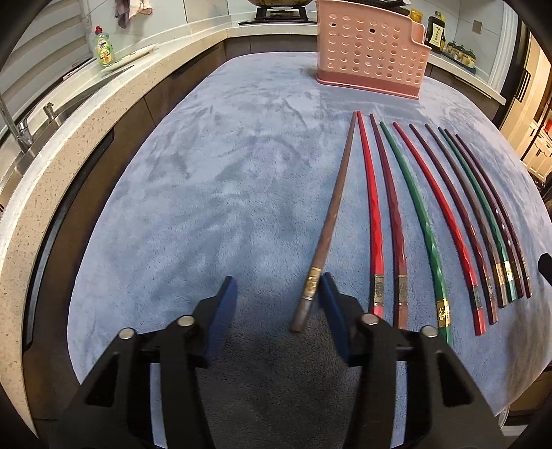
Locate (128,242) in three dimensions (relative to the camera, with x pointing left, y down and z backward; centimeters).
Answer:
(12.0, 1.5, -14.2)

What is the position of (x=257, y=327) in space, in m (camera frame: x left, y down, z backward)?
(0.011, 0.058, -0.109)

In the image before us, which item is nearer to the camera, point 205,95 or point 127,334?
point 127,334

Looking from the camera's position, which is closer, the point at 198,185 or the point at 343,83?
the point at 198,185

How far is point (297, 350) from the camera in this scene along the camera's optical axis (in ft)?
0.332

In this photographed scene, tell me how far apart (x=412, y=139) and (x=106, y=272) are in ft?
1.083

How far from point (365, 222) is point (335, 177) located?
0.046 meters

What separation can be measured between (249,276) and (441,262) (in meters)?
0.137

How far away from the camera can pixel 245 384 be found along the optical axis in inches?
3.59

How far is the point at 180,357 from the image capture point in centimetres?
5.5

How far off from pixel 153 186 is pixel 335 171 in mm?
164

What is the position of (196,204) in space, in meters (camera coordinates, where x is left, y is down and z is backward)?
(0.062, -0.015, -0.157)

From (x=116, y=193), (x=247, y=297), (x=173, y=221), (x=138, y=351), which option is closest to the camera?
(x=138, y=351)

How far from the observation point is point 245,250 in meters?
0.135

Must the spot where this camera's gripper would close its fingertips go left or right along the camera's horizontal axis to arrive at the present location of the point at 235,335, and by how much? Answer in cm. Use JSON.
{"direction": "left", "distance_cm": 2.3}

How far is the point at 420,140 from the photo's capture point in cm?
19.0

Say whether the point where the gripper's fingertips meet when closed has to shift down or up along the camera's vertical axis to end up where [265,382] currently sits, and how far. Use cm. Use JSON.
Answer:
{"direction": "down", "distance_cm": 5.1}

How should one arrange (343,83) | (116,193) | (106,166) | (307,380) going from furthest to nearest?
(343,83), (106,166), (116,193), (307,380)

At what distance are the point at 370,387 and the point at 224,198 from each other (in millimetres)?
149

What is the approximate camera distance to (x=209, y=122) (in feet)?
0.724

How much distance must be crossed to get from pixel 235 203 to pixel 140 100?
0.290 m

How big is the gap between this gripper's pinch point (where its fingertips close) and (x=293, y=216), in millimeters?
45

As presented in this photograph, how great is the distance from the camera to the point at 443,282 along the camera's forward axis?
10.8 centimetres

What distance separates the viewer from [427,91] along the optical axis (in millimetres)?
292

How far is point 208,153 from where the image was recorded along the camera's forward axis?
189mm

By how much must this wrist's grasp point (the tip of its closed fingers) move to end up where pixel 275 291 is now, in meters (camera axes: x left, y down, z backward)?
(0.001, 0.005, 0.010)

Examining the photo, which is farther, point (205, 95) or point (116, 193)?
point (205, 95)
